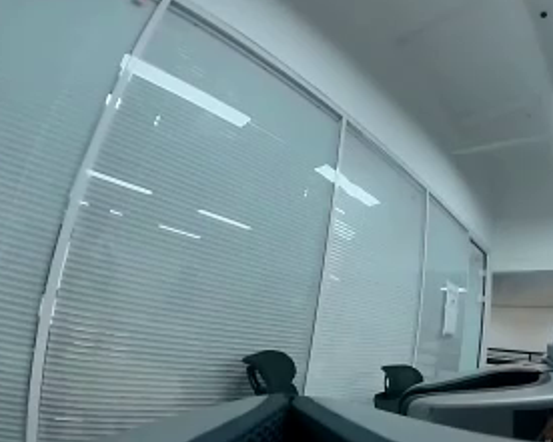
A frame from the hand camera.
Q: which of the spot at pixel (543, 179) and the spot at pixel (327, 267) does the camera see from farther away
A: the spot at pixel (543, 179)
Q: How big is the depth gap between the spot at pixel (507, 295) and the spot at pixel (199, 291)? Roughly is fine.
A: Roughly 3.2 meters farther from the camera.
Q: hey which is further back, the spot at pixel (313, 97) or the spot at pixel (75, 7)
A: The spot at pixel (313, 97), I'd say.
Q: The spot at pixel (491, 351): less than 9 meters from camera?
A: yes
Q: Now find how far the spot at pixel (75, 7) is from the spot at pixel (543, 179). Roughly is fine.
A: They're about 4.8 meters apart.
